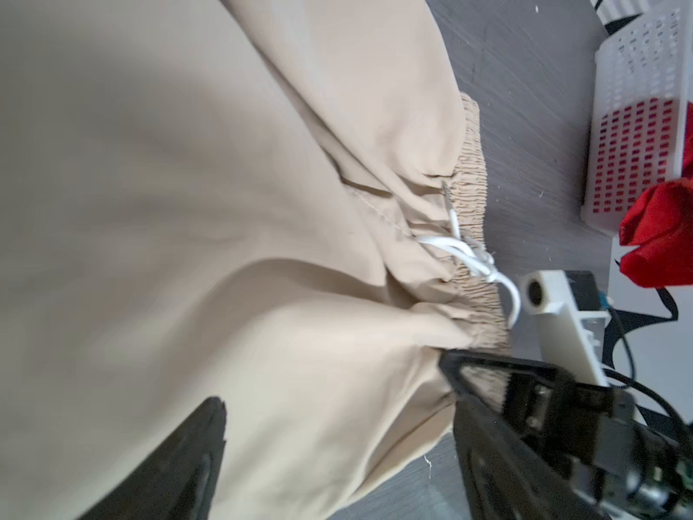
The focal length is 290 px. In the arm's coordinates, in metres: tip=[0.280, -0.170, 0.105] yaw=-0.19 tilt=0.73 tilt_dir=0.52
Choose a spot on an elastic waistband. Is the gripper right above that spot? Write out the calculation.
Elastic waistband: at (471, 189)
Going straight down, the gripper lands at: (242, 340)
Gap right in the picture ≈ 0.190 m
Gap up in the picture ≈ 0.097 m
Picture right, in the arm's axes = (cos(yaw), sin(yaw)) = (cos(-0.19), sin(-0.19)) = (0.982, -0.189)
Picture up, in the arm's axes = (-sin(yaw), cos(yaw)) = (0.189, 0.982)
Move = gap right × picture right + gap up × picture up = 0.190 × (0.982, -0.189) + 0.097 × (0.189, 0.982) = (0.205, 0.059) m
New position = tip + move = (0.280, -0.170) + (0.205, 0.059) = (0.485, -0.111) m
Length of the move = √(0.205² + 0.059²) = 0.213 m
Lined up (within 0.02 m)? 0.213 ≥ 0.02, so no
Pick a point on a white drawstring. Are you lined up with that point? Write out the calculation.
White drawstring: at (464, 252)
Going straight down, the gripper lands at: (242, 340)
Gap right in the picture ≈ 0.150 m
Gap up in the picture ≈ 0.047 m
Picture right, in the arm's axes = (cos(yaw), sin(yaw)) = (cos(-0.19), sin(-0.19)) = (0.982, -0.189)
Picture up, in the arm's axes = (-sin(yaw), cos(yaw)) = (0.189, 0.982)
Move = gap right × picture right + gap up × picture up = 0.150 × (0.982, -0.189) + 0.047 × (0.189, 0.982) = (0.156, 0.018) m
New position = tip + move = (0.280, -0.170) + (0.156, 0.018) = (0.436, -0.152) m
Length of the move = √(0.156² + 0.018²) = 0.157 m
Lined up (within 0.02 m)? 0.157 ≥ 0.02, so no
